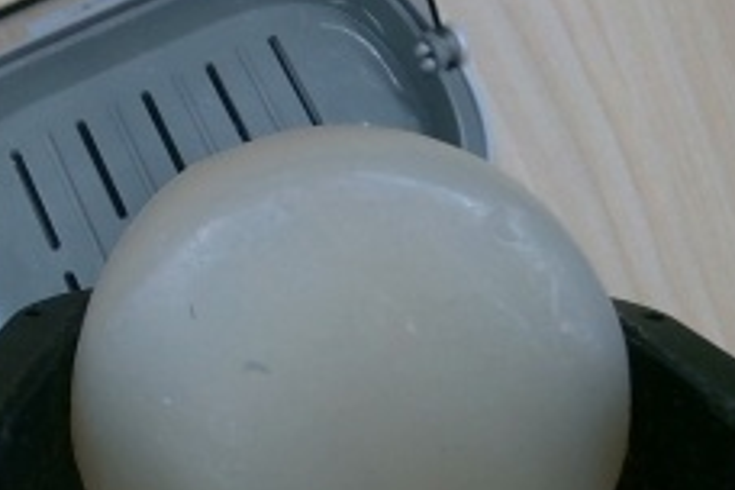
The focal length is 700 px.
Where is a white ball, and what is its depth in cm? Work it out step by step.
Position in the image: (352, 382)
Endpoints: (75, 399), (627, 399)
Size in the image = 627 - 75 = 552 px
Physical size ~ 6.2 cm
Depth = focal length * physical size / size in the image = 700 * 6.2 / 552 = 7.9 cm
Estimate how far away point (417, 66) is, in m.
0.190
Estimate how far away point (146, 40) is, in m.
0.179
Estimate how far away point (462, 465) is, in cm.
7.6
